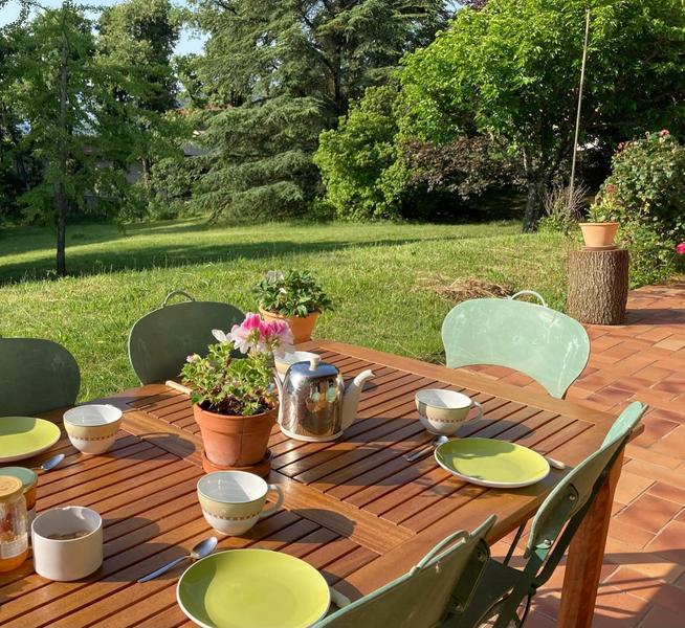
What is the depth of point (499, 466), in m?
1.483
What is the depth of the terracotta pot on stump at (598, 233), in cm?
566.4
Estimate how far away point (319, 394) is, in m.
1.574
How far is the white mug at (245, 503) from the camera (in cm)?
122.0
